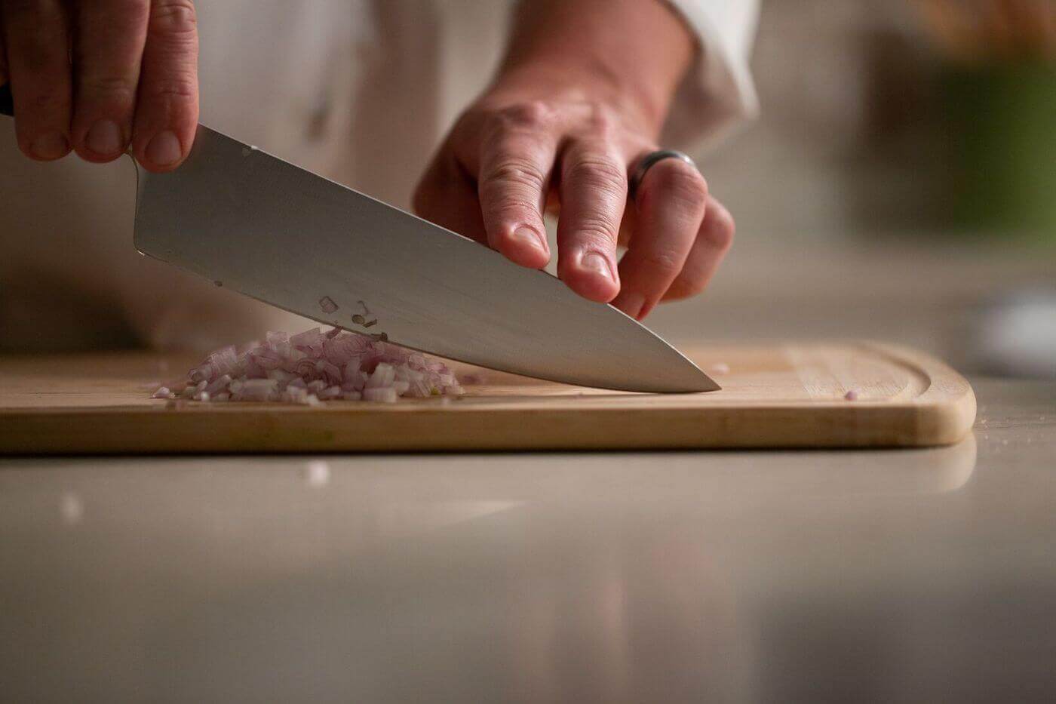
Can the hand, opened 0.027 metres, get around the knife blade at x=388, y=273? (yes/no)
No.
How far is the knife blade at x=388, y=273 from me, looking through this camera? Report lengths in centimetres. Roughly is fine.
49 centimetres.
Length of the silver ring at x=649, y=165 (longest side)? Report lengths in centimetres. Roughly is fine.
2 centimetres.
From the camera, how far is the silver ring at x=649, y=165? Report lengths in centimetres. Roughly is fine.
55 centimetres.
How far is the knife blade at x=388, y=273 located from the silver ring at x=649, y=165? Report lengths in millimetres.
113 millimetres.
